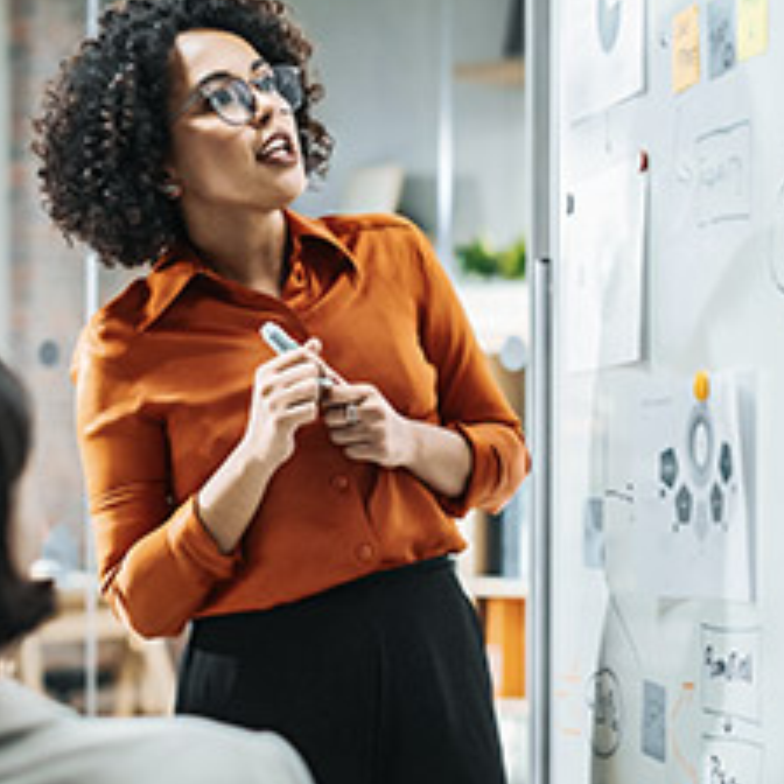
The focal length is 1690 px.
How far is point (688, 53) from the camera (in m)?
1.795
